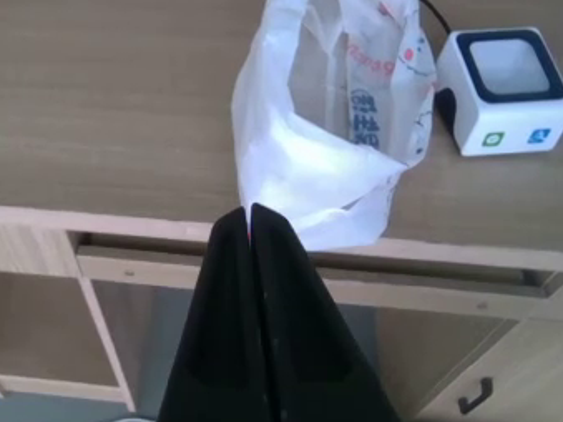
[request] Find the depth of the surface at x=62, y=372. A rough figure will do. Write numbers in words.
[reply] ninety-six centimetres
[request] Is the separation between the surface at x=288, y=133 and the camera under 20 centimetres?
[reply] no
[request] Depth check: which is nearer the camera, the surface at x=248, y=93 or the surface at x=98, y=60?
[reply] the surface at x=248, y=93
